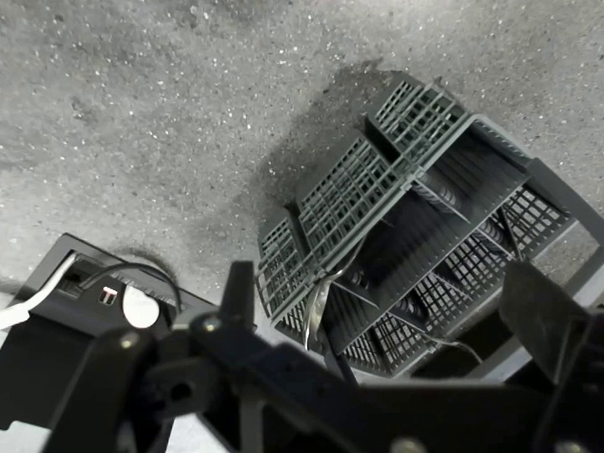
(1) Between the spot at (113, 162) and the spot at (195, 314), which is nearer the lens?
(A) the spot at (195, 314)
(B) the spot at (113, 162)
Solution: B
(2) How far back from the lens is the spot at (82, 355)?
(A) 47.6 centimeters
(B) 29.0 centimeters
Solution: A
(3) what is distance of the spot at (218, 376) to the camera
(A) 10.5 centimeters
(B) 6.1 centimeters
Solution: A
(4) Can you tell how far the spot at (371, 398) is from the camera?
(A) 1.1 centimeters
(B) 2.1 centimeters
(C) 8.3 centimeters
(D) 4.2 centimeters
Solution: C
(5) How far away does the spot at (78, 108) sit from the point where this was shot?
(A) 53.3 centimeters
(B) 35.7 centimeters
Solution: B
(6) Could you estimate how far the spot at (194, 256) is from the camera?
(A) 67.2 centimeters
(B) 30.6 centimeters
(C) 45.4 centimeters
Solution: C
(7) Tell me how far it is between the spot at (195, 314) and the spot at (82, 355).
(A) 6.2 centimeters
(B) 12.3 centimeters
(C) 47.3 centimeters
(D) 24.1 centimeters
Solution: B
(8) Could you tell me how far apart the spot at (78, 108) and the spot at (194, 256) really are?
(A) 80.9 centimeters
(B) 176.4 centimeters
(C) 37.1 centimeters
(D) 17.0 centimeters
Solution: D
